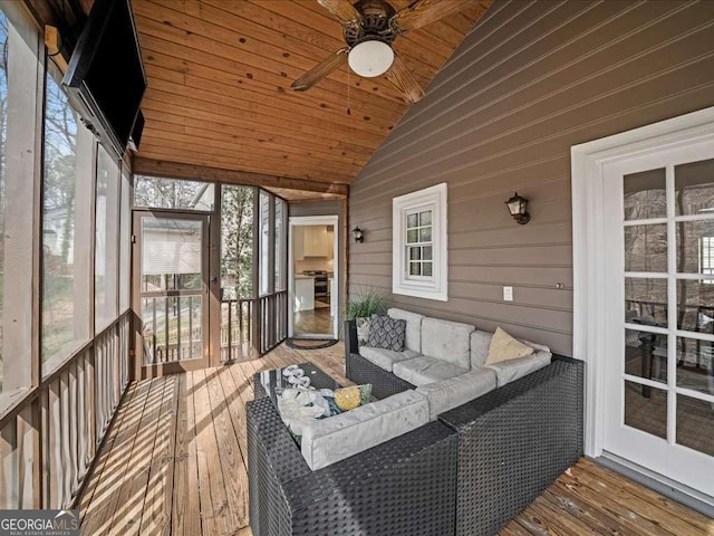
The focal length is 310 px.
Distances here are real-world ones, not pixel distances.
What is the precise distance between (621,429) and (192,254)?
15.4ft

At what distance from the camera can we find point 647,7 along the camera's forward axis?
197 cm

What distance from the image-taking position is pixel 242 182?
4.46 metres

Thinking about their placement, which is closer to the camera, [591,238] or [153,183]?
[591,238]

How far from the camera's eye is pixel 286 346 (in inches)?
208

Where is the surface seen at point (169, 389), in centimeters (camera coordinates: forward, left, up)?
(358, 217, -140)

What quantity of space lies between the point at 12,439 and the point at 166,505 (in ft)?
3.24

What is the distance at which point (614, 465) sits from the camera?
7.18ft

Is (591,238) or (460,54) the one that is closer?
(591,238)

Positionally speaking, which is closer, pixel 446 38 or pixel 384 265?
pixel 446 38

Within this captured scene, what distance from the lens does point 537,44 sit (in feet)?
8.49

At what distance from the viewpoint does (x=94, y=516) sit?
72.2 inches

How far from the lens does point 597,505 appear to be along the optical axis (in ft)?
6.10

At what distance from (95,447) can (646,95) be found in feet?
15.1

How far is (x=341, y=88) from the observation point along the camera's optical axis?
347 cm

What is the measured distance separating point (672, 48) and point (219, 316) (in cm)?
491

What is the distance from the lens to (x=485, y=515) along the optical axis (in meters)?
1.60

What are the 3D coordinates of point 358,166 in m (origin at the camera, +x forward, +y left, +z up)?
(5.08, -0.03, 1.66)

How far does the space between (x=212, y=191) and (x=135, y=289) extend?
1.58 meters

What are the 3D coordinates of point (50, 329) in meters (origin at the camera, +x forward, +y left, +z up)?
(1.71, 1.69, -0.34)

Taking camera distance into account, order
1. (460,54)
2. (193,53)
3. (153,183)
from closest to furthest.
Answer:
(193,53) → (460,54) → (153,183)

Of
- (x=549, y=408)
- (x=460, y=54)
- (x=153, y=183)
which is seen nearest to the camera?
(x=549, y=408)

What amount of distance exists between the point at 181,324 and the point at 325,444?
3.67m
